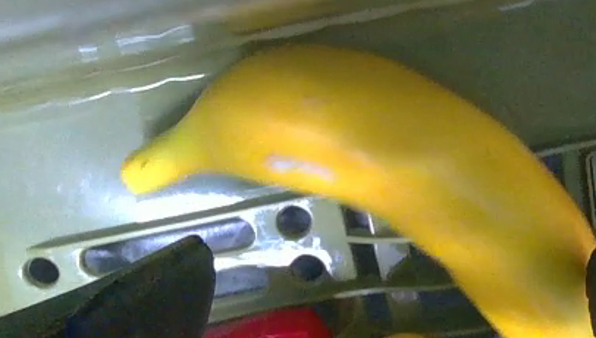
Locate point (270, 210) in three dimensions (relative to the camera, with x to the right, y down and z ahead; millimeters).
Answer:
(-7, 12, 191)

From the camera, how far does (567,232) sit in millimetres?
137

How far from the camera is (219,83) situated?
0.157 meters

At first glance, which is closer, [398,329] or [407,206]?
[407,206]

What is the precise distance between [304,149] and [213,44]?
1.83 inches

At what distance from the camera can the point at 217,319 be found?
0.659ft

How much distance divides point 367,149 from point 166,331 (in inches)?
2.14

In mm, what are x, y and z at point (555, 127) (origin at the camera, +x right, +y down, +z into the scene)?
(73, -12, 170)

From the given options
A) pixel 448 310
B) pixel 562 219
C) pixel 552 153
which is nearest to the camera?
pixel 562 219

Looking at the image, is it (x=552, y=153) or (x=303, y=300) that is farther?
(x=303, y=300)

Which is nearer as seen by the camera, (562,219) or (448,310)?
(562,219)

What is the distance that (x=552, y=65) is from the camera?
6.50 inches

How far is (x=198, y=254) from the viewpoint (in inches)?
5.75

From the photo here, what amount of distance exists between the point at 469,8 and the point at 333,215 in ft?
0.232

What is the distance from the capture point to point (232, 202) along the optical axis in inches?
7.57

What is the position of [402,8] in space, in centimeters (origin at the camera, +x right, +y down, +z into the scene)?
(2.7, -4.2, 16.3)

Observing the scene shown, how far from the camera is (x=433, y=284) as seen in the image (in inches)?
7.36

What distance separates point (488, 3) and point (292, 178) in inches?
2.75

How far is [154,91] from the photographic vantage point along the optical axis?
0.185 metres

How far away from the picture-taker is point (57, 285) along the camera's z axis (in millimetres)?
207

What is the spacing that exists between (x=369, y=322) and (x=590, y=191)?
0.258 feet

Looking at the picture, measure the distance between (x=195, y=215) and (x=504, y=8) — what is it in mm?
106

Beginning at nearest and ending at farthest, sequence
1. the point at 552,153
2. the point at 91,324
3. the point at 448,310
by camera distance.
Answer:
the point at 91,324 < the point at 552,153 < the point at 448,310
